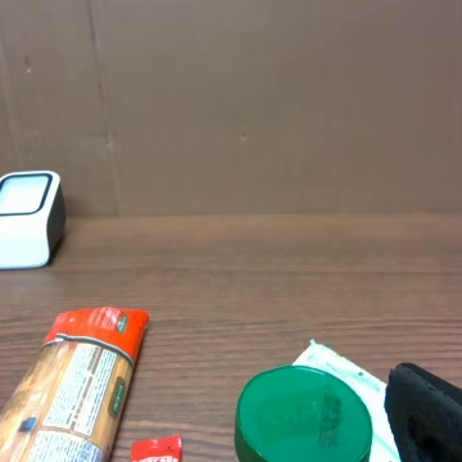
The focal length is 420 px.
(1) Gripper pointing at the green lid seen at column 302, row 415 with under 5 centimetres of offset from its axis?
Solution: no
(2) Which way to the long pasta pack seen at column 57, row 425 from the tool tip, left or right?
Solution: left
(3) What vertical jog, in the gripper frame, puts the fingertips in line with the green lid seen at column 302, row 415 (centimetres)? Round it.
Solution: 9 centimetres down
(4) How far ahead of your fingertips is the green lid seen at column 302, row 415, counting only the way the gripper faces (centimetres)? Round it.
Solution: ~7 centimetres
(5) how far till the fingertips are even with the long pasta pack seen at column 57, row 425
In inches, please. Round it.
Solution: ~4 inches
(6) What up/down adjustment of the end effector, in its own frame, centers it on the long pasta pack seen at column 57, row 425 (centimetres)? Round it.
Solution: 15 centimetres down
